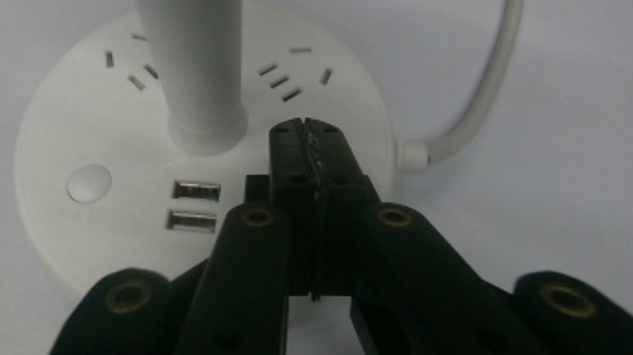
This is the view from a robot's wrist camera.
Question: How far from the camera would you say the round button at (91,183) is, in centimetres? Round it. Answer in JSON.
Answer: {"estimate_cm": 11}

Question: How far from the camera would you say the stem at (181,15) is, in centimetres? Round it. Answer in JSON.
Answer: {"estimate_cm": 8}

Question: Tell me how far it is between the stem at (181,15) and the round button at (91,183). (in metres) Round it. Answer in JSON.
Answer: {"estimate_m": 0.06}

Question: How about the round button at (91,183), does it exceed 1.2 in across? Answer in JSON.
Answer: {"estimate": false}

